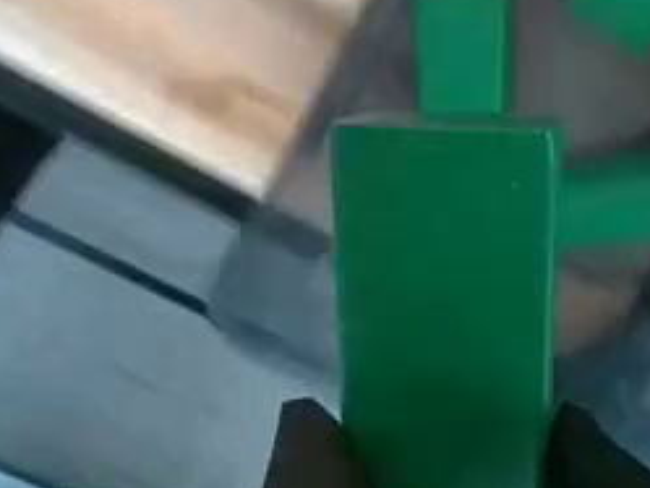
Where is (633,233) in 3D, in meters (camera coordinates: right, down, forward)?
(0.095, -0.003, 0.251)

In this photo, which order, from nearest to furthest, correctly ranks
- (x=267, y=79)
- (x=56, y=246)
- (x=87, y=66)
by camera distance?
(x=267, y=79)
(x=87, y=66)
(x=56, y=246)

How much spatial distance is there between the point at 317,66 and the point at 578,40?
82 millimetres

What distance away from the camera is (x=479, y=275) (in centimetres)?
9.3

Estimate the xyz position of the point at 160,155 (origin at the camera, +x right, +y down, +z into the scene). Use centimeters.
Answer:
(-5.8, -3.2, 32.7)

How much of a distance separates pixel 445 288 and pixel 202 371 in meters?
1.801

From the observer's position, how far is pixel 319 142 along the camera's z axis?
292 millimetres

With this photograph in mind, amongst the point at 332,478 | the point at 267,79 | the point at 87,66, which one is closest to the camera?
the point at 332,478

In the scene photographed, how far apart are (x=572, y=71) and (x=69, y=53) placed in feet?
0.552

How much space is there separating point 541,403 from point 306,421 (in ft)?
0.092

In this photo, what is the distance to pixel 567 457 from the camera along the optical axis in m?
0.087

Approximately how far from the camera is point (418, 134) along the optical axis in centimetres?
9.1

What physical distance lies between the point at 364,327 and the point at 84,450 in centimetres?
240.8

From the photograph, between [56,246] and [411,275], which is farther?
[56,246]

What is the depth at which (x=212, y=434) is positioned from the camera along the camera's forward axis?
2.064m

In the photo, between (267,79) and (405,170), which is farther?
(267,79)

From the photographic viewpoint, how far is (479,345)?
9.5cm

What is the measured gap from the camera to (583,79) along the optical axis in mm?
233

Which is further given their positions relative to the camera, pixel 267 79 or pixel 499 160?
pixel 267 79

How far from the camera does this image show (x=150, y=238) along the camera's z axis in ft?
5.193

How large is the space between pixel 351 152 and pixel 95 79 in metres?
0.235

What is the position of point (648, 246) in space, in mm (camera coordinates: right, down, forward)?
(104, 1, 262)

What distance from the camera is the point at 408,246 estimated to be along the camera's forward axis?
95 millimetres
